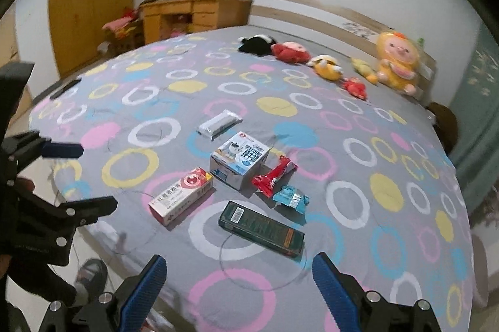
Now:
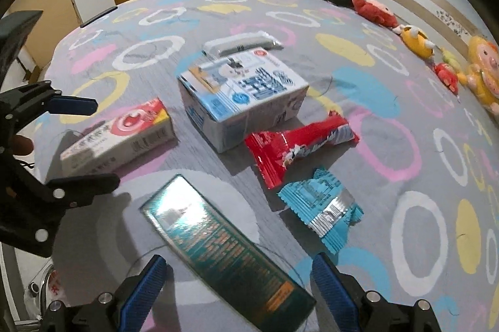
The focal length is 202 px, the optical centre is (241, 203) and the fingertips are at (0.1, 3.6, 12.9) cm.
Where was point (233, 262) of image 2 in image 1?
[267, 226]
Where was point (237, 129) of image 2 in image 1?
[247, 177]
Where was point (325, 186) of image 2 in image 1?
[290, 190]
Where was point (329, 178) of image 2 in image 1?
[290, 187]
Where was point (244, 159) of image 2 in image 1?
[249, 190]
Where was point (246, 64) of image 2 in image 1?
[240, 144]
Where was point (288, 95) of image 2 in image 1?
[262, 156]
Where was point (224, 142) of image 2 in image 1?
[241, 184]
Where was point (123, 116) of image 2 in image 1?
[185, 178]
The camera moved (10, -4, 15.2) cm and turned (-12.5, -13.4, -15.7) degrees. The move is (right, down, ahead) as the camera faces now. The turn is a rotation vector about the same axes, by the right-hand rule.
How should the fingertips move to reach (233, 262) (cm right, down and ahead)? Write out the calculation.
In image 1: (267, 226)
Lens distortion: small
Corrected for the turn = (267, 226) rotated by (12.5, 13.4, 15.7) degrees = (315, 195)
Disparity in x = 315 − 233 = 82 px
Pixels from centre = 315 − 241 = 74 px
Depth = (focal length × move right − pixels from centre × move ahead) ÷ disparity = (202 × 10 − 74 × 15.2) ÷ 82 = (2020 − 1124.8) ÷ 82 = 895.2 ÷ 82 = 10.9 cm
Right of the camera = (x − centre x) × depth ÷ focal length = (233 − 241) × 10.9 ÷ 202 = -0.4 cm
Down from the camera = (y − centre y) × depth ÷ focal length = (262 − 203) × 10.9 ÷ 202 = 3.2 cm
Offset = (right, down, depth) − fingertips = (-0.4, 3.2, 10.9) − (0.1, 3.6, 12.9) = (-0.5, -0.4, -2.0) cm
Would closing now pinch that exact spot? yes
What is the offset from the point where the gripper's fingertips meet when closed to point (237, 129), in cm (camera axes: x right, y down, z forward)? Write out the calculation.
In image 1: (247, 177)
Lens distortion: small
Corrected for the turn = (247, 177) rotated by (12.5, 13.4, 15.7) degrees = (311, 138)
Disparity in x = 311 − 237 = 74 px
Pixels from centre = 311 − 241 = 70 px
Depth = (focal length × move right − pixels from centre × move ahead) ÷ disparity = (202 × 10 − 70 × 15.2) ÷ 74 = (2020 − 1064) ÷ 74 = 956 ÷ 74 = 12.9 cm
Right of the camera ≈ -0.2 cm
Down from the camera ≈ -5.0 cm
Offset = (right, down, depth) − fingertips = (-0.2, -5.0, 12.9) − (0.1, 3.6, 12.9) = (-0.3, -8.6, 0.0) cm
Would closing now pinch that exact spot? no
